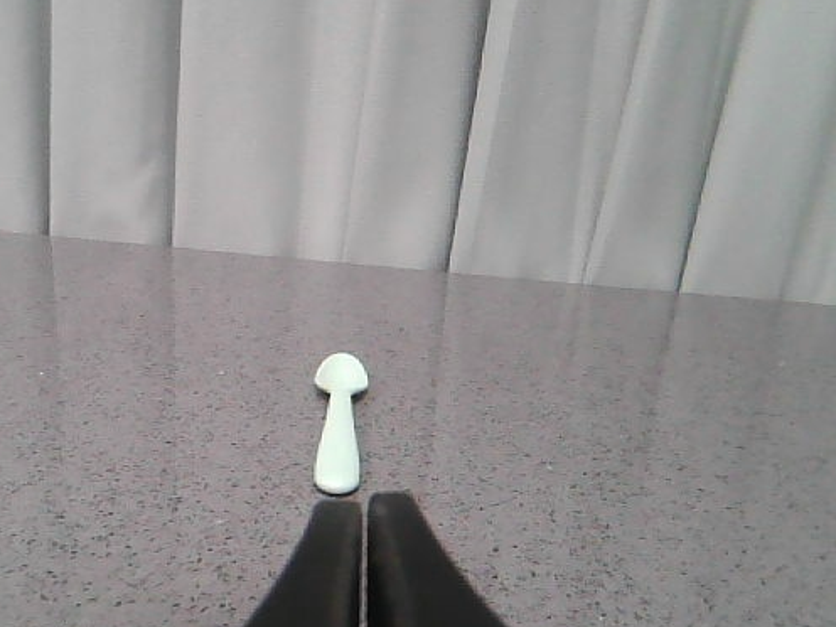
Q1. How deep is the spoon relative to the fingertips, in the gripper's pointing direction (inches)?
A1. Around 14.1 inches to go.

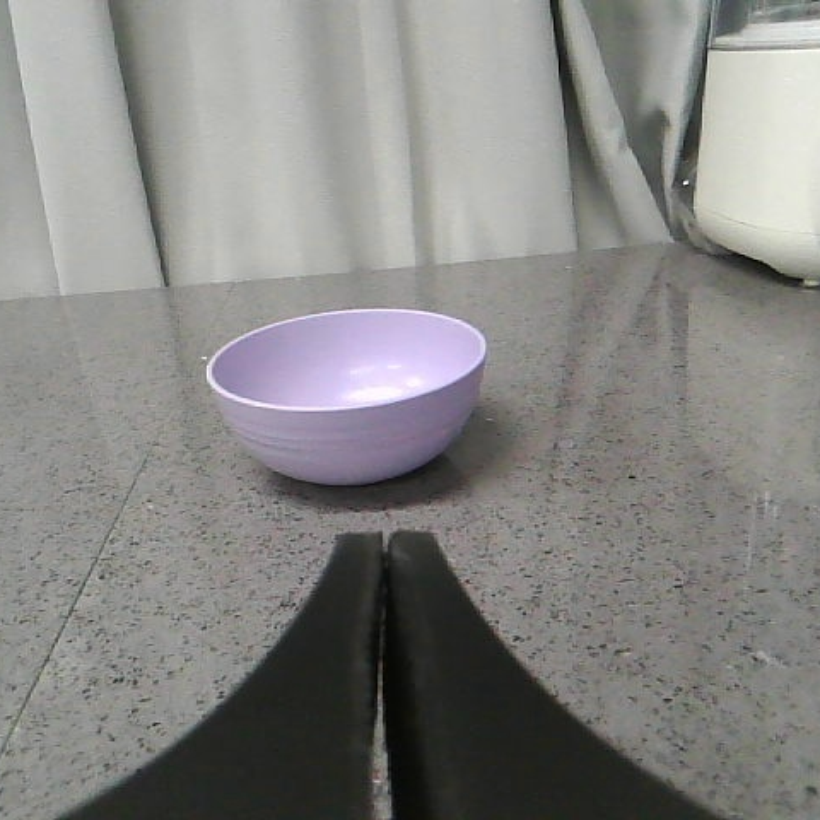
Q2. How deep is the bowl relative to the fingertips, in the gripper's pointing direction (inches)?
A2. Around 12.4 inches to go.

